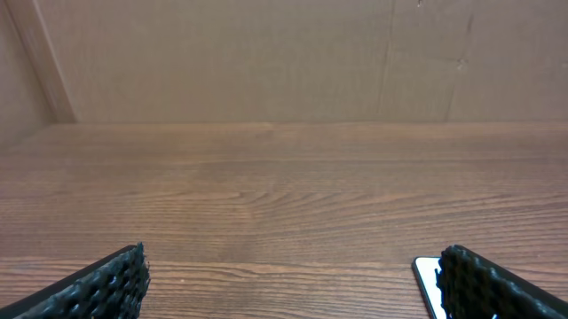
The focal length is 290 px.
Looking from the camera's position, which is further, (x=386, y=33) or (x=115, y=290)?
(x=386, y=33)

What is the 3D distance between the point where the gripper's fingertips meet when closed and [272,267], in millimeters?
212

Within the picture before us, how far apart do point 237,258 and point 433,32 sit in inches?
20.50

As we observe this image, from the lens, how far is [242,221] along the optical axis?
13.91 inches

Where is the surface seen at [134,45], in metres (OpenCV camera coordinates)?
(-0.295, -0.224, 0.557)

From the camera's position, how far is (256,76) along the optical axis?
0.577 metres

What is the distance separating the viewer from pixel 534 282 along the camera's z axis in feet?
0.894

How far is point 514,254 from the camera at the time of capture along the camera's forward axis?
0.300m

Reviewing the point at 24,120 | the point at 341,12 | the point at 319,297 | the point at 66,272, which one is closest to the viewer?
the point at 319,297

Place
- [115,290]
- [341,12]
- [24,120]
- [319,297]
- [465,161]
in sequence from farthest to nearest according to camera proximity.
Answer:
[24,120] → [341,12] → [465,161] → [319,297] → [115,290]

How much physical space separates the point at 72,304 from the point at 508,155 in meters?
0.589

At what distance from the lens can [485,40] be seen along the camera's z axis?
1.740ft

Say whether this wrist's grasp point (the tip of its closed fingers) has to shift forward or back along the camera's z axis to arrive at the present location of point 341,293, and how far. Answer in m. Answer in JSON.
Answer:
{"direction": "forward", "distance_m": 0.171}

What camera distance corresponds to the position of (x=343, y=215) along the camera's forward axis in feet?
1.181

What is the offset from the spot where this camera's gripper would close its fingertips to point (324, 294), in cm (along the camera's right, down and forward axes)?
(3.7, 9.1, 17.1)

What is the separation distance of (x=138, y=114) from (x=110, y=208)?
0.310m

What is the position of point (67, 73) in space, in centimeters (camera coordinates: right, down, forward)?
(-45.2, -17.9, 58.9)

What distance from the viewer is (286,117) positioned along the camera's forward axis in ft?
2.022

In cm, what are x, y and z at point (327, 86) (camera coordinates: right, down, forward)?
(8.4, -14.9, 58.2)

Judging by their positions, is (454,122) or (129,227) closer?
(129,227)

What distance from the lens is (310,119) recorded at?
617 mm

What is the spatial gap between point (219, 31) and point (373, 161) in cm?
36.9

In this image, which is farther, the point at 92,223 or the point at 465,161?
the point at 465,161

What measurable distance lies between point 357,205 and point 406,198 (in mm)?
69

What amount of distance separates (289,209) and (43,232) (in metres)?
0.297

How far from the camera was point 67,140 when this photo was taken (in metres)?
0.562

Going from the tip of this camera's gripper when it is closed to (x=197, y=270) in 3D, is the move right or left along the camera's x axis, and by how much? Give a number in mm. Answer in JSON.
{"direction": "left", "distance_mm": 89}
